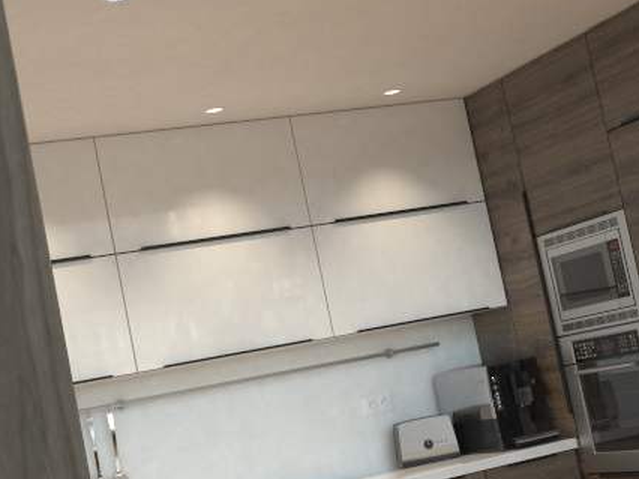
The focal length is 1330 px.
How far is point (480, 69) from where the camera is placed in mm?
5488

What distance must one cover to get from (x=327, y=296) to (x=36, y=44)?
2.03 metres

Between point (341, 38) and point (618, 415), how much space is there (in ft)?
10.3

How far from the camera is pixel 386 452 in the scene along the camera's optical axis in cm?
586

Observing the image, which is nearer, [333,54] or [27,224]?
[27,224]

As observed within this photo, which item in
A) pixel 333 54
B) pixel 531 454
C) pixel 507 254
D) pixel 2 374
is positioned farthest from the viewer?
pixel 507 254

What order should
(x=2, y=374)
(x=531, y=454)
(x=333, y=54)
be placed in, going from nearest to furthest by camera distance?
(x=2, y=374) → (x=333, y=54) → (x=531, y=454)

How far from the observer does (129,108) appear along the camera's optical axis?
4900 millimetres

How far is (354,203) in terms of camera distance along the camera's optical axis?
5660 millimetres

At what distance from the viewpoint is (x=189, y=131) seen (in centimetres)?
541

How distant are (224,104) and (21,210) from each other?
181 inches

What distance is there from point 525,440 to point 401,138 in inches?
54.8

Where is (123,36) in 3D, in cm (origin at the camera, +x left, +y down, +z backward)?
(59, -61, -398)

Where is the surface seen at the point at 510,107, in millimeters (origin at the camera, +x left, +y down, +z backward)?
(-806, -557, -5678)

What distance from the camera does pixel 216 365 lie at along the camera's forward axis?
221 inches

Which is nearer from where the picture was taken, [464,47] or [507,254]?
[464,47]

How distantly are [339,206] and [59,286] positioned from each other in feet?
4.14

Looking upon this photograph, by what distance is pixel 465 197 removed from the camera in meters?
5.89

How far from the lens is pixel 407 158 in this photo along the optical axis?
5.81m

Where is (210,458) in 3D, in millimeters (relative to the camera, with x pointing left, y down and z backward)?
(455, 915, -5519)

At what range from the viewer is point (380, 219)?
224 inches

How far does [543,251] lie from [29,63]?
8.07ft

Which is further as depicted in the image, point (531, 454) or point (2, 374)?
point (531, 454)
